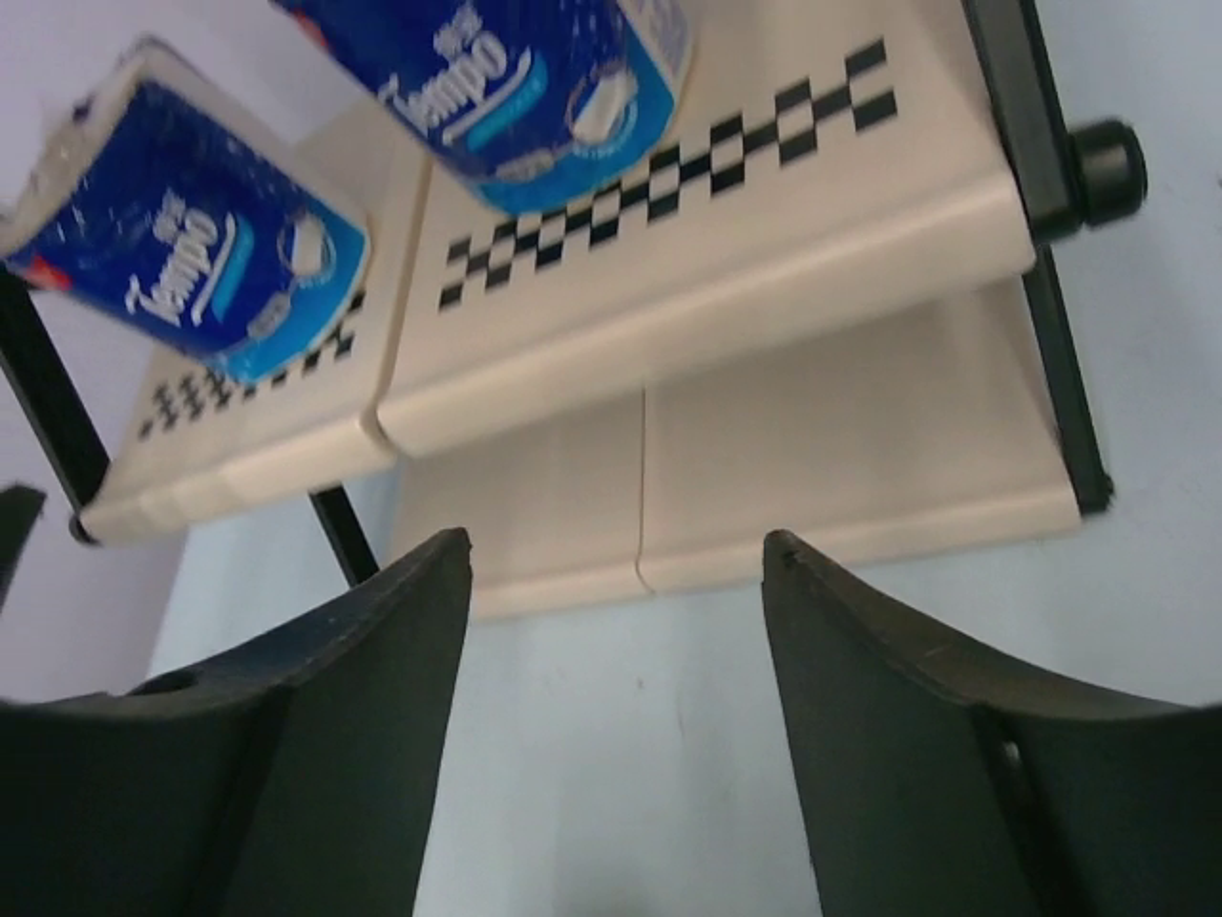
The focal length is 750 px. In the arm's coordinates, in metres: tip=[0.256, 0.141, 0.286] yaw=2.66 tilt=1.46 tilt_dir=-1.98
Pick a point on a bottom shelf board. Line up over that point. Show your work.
Bottom shelf board: pixel (888, 438)
Going straight down, the gripper lands at: (944, 751)
Offset right in the picture ≈ 0.011 m (as if seen from straight overhead; perspective puts the point's pixel left of the landing spot)
Offset up in the picture ≈ 0.151 m
Picture right, in the arm's axes = (cos(yaw), sin(yaw)) = (cos(2.66), sin(2.66)) = (-0.886, 0.463)
Picture up, in the arm's axes = (-sin(yaw), cos(yaw)) = (-0.463, -0.886)
Move = offset right × picture right + offset up × picture up = 0.011 × (-0.886, 0.463) + 0.151 × (-0.463, -0.886) = (-0.080, -0.129) m
Target = tip + move = (0.256, 0.141) + (-0.080, -0.129) = (0.176, 0.012) m
Distance to move = √((-0.080)² + (-0.129)²) = 0.152 m
Already lined up (within 0.02 m)? 0.152 ≥ 0.02, so no
